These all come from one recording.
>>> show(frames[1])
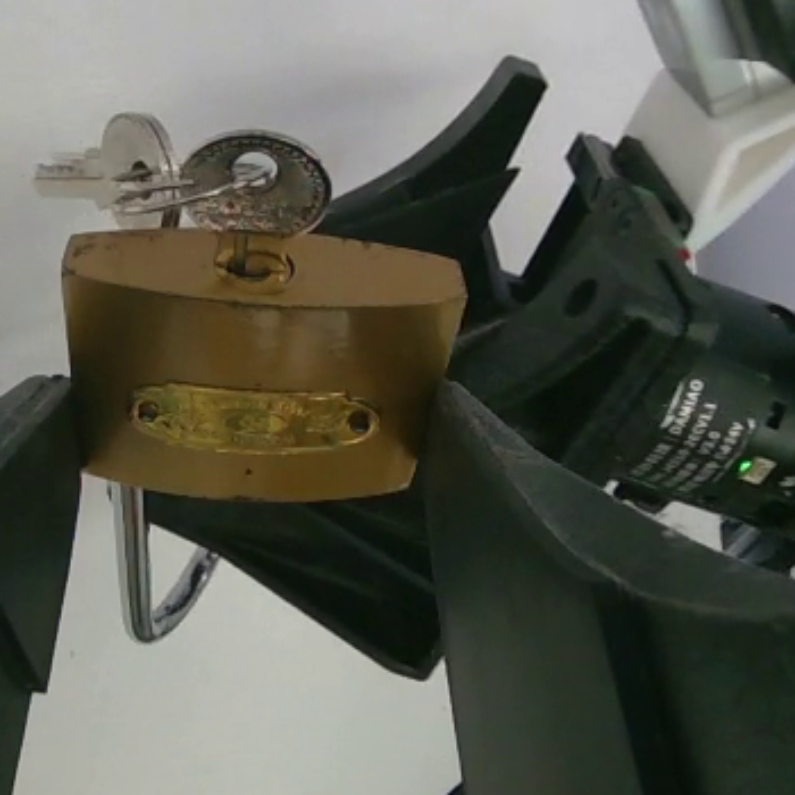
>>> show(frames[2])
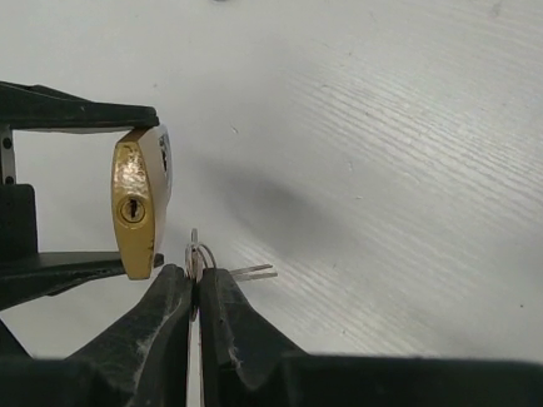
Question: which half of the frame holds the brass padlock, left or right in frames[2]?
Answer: left

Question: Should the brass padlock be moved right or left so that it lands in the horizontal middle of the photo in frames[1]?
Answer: right

